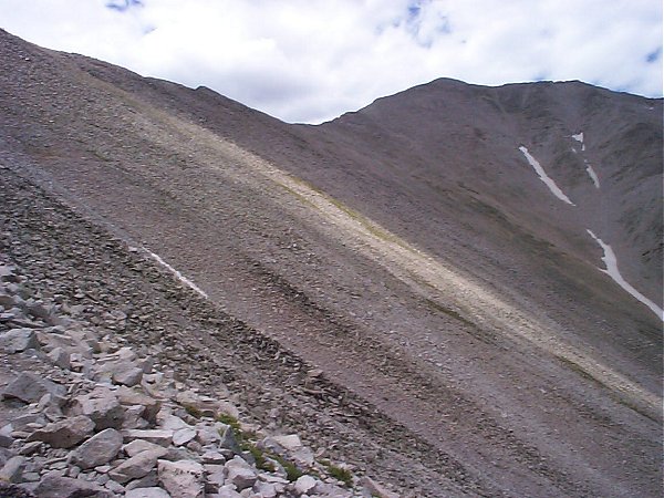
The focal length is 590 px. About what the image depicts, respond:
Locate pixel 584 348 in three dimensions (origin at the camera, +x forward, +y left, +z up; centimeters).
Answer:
(3047, -1301, -509)

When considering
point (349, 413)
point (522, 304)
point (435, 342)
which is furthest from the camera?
point (522, 304)

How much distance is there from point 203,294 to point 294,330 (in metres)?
2.97

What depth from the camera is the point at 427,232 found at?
1441 inches

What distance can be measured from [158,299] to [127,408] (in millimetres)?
7392

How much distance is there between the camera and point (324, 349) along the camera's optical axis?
58.4 feet

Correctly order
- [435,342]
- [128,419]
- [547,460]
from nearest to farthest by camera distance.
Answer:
[128,419], [547,460], [435,342]

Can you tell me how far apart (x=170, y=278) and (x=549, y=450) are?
1259 cm

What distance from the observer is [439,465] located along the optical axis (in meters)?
14.9

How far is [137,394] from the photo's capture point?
9.36 meters

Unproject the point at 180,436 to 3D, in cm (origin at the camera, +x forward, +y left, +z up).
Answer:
(859, 219, -272)

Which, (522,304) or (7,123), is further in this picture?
(522,304)

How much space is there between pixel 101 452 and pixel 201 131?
94.4ft

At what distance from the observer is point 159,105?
35219mm

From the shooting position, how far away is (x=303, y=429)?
12.9 m

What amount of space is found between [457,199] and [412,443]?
43.6 m

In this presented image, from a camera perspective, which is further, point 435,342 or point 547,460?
point 435,342

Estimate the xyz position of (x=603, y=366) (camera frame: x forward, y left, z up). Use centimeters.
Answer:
(2884, -1323, -574)

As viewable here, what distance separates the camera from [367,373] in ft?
57.5

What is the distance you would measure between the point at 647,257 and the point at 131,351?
6944cm

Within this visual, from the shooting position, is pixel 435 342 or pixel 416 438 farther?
pixel 435 342

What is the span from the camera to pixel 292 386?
15055mm

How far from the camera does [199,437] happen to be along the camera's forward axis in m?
8.90
